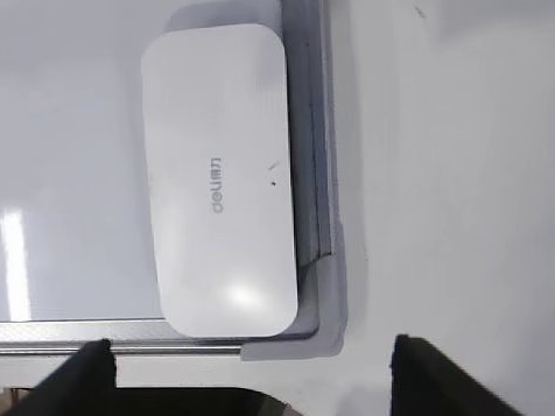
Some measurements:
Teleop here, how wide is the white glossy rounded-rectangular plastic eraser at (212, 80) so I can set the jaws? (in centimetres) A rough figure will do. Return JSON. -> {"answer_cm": 6}
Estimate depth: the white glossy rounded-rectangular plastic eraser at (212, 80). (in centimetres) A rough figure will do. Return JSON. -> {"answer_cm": 23}
